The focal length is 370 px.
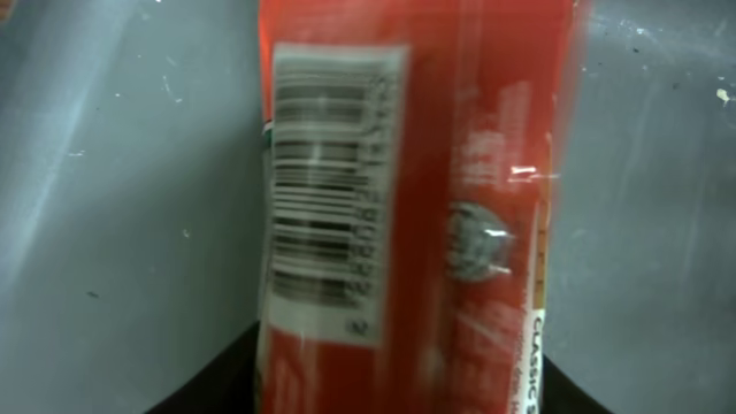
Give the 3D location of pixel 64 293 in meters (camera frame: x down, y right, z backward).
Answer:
(0.025, -0.088, -0.106)

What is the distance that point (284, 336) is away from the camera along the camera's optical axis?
2.46 inches

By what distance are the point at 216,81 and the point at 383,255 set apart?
0.078m

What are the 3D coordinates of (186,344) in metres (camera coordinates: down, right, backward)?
(0.038, -0.051, -0.103)

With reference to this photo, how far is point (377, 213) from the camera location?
0.201 feet

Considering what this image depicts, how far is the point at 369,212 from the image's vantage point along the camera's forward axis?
6.1 cm

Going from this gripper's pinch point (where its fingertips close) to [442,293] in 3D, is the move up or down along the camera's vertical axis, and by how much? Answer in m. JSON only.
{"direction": "up", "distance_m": 0.020}

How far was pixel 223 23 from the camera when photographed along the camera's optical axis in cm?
10.6

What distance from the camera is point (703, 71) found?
0.102m

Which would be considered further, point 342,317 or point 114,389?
point 114,389

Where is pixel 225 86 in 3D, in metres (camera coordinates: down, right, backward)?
(-0.035, -0.041, -0.106)

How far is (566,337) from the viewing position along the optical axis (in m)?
0.099

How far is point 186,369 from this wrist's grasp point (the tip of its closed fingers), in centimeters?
5.2

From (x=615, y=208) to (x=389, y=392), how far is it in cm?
8.3

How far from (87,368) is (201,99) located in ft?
0.274

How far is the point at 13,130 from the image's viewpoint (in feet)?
0.336

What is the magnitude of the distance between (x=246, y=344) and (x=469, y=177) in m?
0.056

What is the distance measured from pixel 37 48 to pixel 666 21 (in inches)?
6.82

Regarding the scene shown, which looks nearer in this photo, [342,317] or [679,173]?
[342,317]

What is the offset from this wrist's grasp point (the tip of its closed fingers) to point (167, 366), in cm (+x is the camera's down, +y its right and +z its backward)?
(1.0, -5.6, -0.8)

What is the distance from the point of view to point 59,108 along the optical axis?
10.6cm

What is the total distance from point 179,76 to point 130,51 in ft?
0.050

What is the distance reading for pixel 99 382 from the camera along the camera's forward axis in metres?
0.105

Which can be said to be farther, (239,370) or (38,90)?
(38,90)

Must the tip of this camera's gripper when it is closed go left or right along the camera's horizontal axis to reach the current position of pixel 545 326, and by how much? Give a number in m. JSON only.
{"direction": "right", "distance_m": 0.048}
